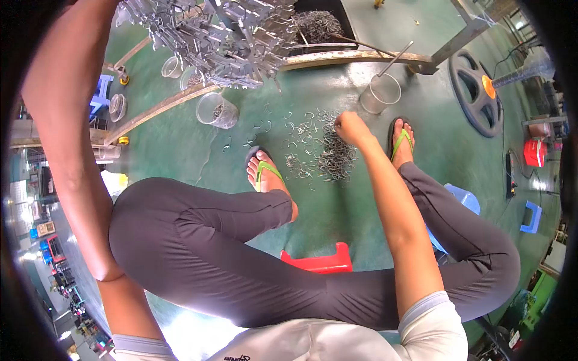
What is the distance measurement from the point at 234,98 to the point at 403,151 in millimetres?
614

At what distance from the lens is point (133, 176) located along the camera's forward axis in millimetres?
731

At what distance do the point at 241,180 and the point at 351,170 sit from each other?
0.382 metres

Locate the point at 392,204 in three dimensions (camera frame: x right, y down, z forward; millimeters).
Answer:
(188, 48, 308)

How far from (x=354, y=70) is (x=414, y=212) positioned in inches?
21.72

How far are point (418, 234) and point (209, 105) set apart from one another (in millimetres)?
733

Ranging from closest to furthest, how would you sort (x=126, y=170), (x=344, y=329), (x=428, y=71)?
(x=344, y=329) < (x=428, y=71) < (x=126, y=170)

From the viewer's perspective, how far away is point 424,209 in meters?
0.362

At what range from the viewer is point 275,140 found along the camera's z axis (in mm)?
627

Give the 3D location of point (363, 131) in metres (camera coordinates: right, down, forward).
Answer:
(0.176, -0.116, 0.424)

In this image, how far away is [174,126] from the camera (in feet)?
2.172

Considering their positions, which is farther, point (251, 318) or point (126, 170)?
point (126, 170)

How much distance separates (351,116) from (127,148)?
109.9 centimetres

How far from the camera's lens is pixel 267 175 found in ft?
1.866

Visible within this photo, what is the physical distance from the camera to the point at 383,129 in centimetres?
58.6

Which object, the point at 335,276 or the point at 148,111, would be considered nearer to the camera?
the point at 335,276

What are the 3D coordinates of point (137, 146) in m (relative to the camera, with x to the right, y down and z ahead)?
(-0.797, -0.169, 0.698)

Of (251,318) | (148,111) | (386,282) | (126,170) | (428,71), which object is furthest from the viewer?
(126,170)

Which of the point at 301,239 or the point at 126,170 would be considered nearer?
the point at 301,239

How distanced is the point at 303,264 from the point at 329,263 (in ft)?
0.266

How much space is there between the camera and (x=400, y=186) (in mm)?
327

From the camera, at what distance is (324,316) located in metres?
0.309

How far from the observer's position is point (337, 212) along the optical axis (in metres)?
0.624
